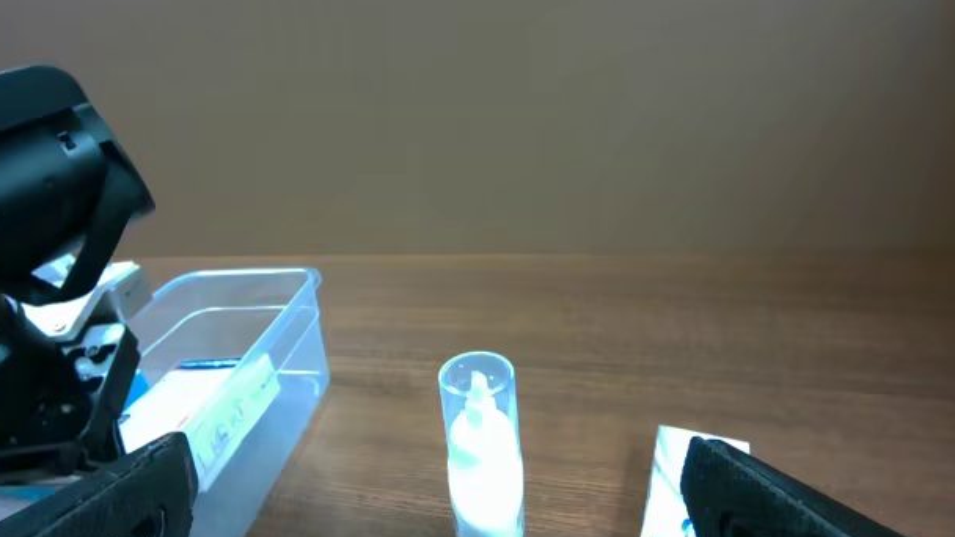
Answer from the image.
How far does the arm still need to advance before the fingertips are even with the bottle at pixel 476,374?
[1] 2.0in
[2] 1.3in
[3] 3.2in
[3]
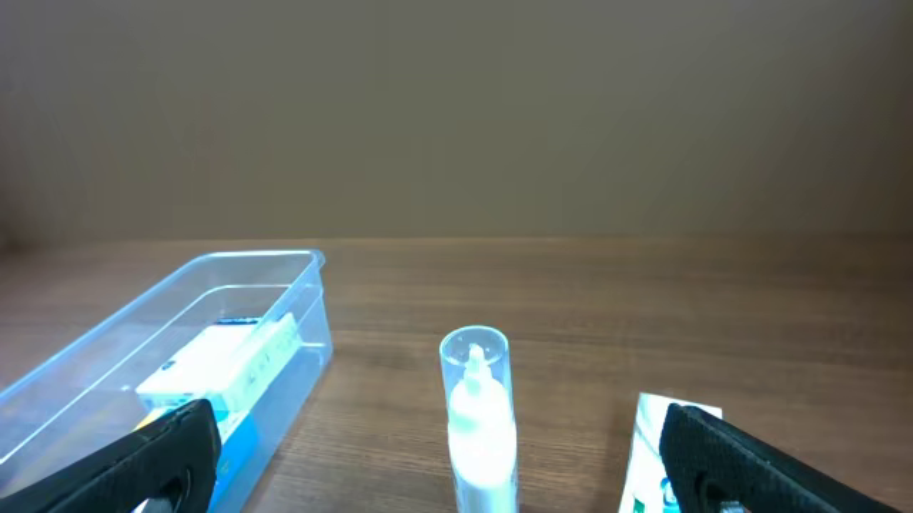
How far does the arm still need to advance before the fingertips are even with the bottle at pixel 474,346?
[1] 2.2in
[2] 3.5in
[2]
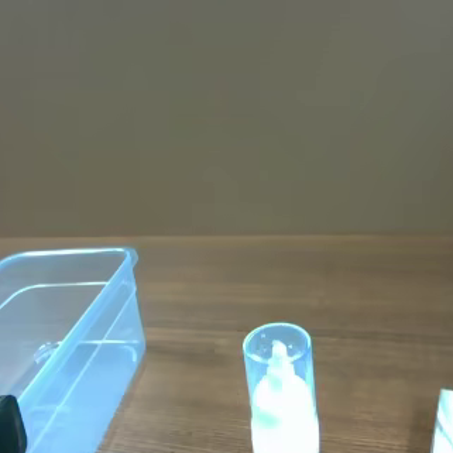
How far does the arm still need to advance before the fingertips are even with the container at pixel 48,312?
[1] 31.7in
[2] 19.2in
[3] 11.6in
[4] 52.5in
[3]
